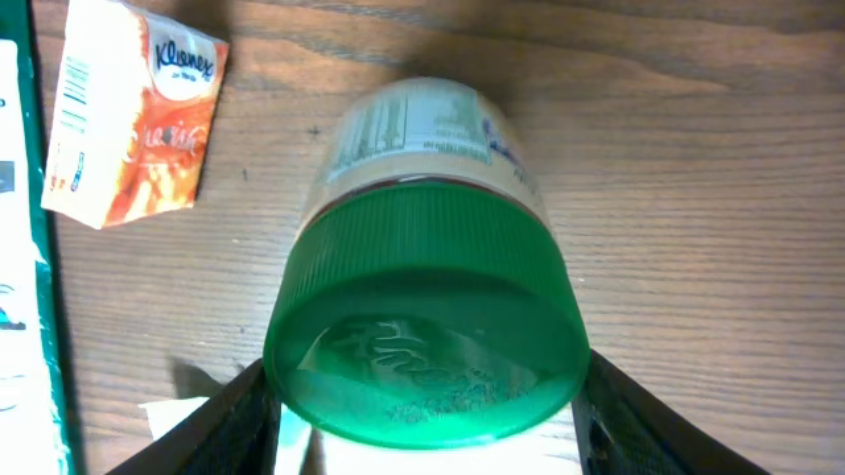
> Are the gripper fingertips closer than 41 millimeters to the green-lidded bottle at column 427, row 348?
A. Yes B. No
A
